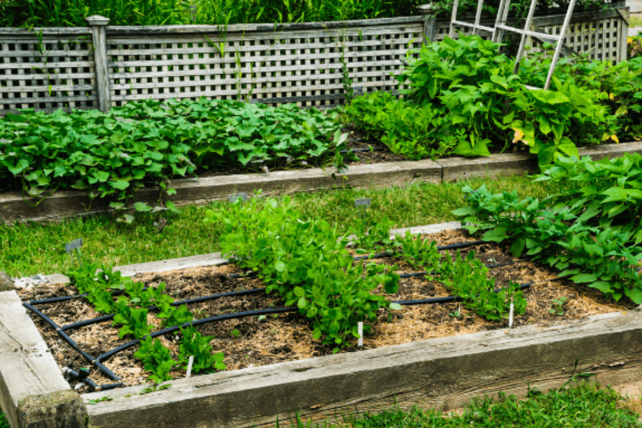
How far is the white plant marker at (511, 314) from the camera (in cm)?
301.0
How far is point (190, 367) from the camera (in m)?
2.578
